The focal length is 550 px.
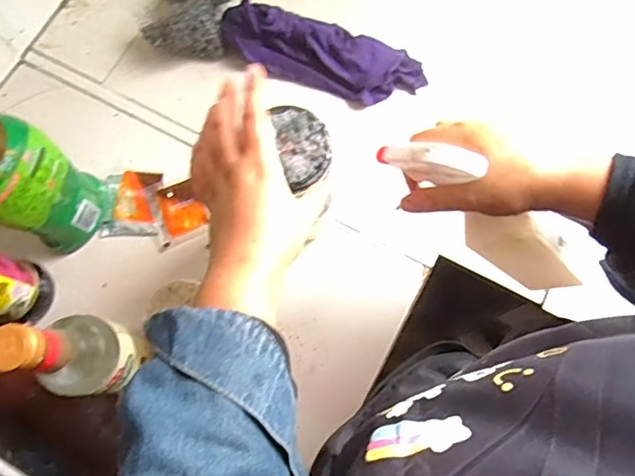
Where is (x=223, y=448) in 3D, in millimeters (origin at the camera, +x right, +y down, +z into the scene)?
(-50, 112, 301)

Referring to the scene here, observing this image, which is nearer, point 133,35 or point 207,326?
point 207,326

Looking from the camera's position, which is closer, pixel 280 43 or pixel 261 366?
pixel 261 366

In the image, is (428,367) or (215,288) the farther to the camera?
(428,367)

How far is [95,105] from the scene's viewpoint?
0.686m

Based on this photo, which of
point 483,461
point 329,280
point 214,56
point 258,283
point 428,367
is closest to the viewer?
point 483,461

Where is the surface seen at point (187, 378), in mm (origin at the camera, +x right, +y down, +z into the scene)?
(-73, 79, 320)

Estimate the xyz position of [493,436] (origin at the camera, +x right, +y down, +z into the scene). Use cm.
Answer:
(6.9, 7.8, 21.9)

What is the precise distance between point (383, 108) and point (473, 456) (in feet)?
1.674

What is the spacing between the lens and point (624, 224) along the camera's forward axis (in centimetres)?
35.1

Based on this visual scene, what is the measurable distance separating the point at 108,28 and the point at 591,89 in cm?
64.3

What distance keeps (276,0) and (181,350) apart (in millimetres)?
578

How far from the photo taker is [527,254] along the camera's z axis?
1.465 ft

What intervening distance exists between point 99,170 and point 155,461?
44.9 centimetres

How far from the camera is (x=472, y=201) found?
0.388m

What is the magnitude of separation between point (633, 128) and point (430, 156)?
468mm

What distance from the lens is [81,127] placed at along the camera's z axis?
0.678 metres

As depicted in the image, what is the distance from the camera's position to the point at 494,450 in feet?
0.695

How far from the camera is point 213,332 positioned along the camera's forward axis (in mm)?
326

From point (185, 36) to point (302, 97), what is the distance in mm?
153

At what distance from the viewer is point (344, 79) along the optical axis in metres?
0.654

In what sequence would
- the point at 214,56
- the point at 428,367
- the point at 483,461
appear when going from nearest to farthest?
the point at 483,461
the point at 428,367
the point at 214,56

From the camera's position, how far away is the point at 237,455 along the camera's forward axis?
30.3 centimetres
